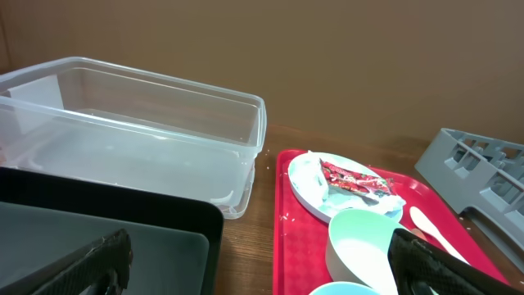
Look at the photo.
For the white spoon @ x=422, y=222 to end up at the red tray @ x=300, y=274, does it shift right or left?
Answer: Left
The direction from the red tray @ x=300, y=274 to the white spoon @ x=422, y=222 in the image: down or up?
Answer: Up
